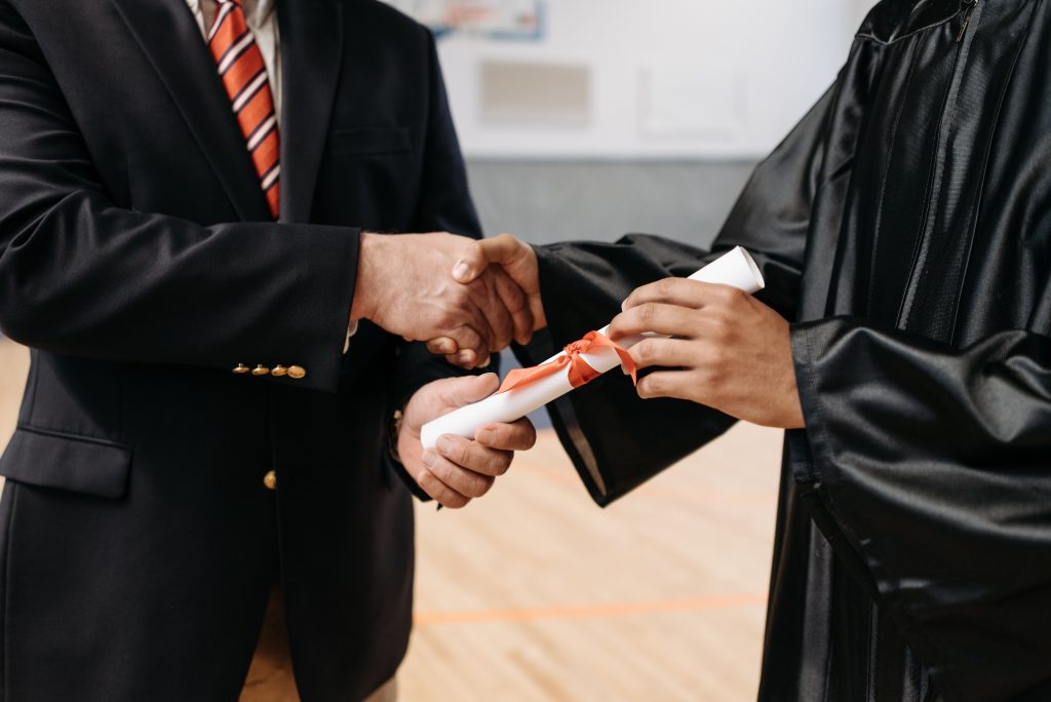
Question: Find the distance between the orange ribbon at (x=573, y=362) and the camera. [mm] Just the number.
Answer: 1162

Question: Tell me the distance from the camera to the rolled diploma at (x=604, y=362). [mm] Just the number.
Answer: 1161

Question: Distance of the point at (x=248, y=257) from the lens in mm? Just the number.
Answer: 1206

